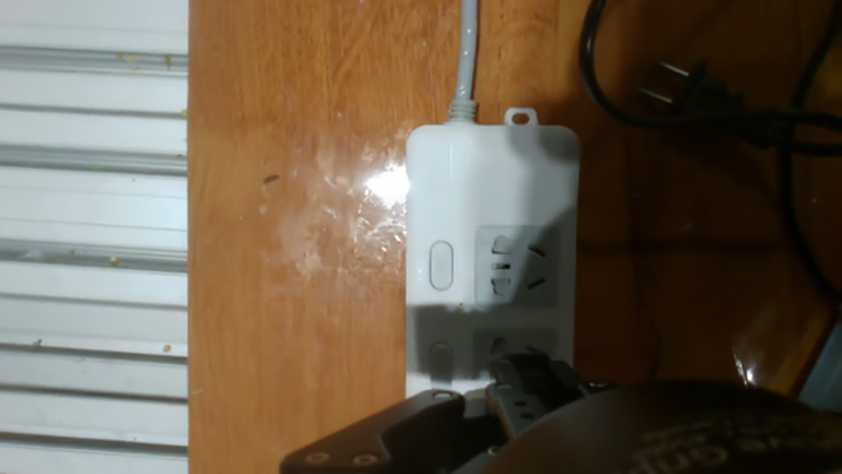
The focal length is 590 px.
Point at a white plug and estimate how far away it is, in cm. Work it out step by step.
Location: (492, 173)
Endpoints: (407, 252), (575, 252)
Size in pixels = 575 - 407 = 168 px
Actual size: about 6.8 cm
Distance from the camera = focal length * actual size / size in pixels = 590 * 6.8 / 168 = 23.9 cm
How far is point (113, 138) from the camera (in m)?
0.278
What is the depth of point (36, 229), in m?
0.285
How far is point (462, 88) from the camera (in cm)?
25.2
